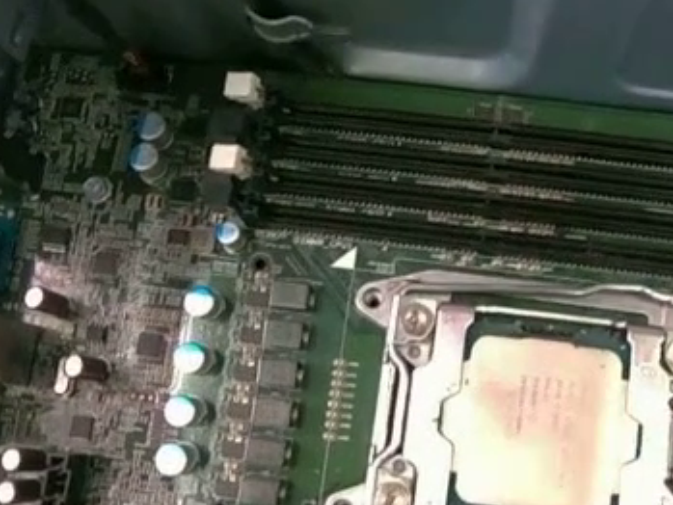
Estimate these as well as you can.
> What's the straight distance from point (x=319, y=353) over to the cpu @ (x=537, y=415)? I need it in centimeters. A rough figure will do.
6
> How distant is point (x=224, y=421) from point (x=481, y=132)? I need it in centimeters. A rough figure will do.
10
> Along the viewing direction, how far away is point (x=423, y=205)? I need it in centimeters. A rough figure will do.
21
> depth of the cpu @ (x=537, y=415)
I need it in centimeters. A rough figure will do.
19
> From where this photo was taken, how far away is point (x=319, y=353)? I need it in centimeters. A rough figure will do.
21
